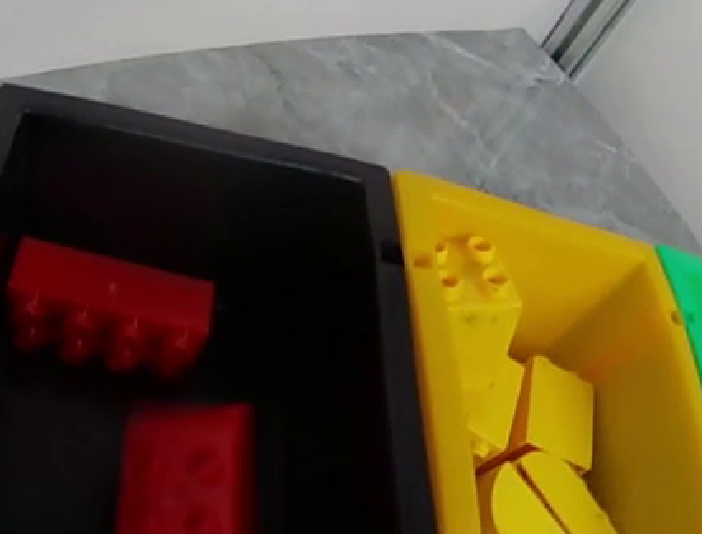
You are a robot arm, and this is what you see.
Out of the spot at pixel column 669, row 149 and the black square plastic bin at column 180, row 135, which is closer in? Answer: The black square plastic bin at column 180, row 135
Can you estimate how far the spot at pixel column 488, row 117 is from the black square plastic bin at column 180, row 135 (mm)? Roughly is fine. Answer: Around 259 mm
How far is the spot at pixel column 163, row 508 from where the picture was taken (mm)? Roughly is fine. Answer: Around 170 mm
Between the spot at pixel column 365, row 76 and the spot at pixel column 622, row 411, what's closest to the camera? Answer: The spot at pixel column 622, row 411
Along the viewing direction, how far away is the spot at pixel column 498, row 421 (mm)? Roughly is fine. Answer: Around 230 mm
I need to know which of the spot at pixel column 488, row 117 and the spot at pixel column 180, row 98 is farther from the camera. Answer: The spot at pixel column 488, row 117
